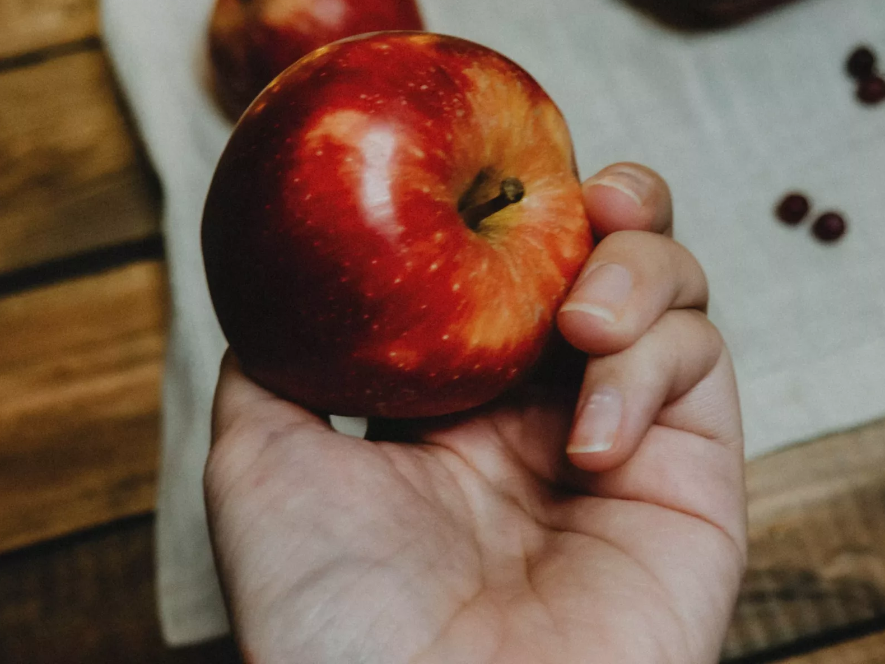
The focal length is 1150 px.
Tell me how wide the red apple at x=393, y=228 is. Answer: 72 mm
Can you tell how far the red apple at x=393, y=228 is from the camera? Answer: 196 mm
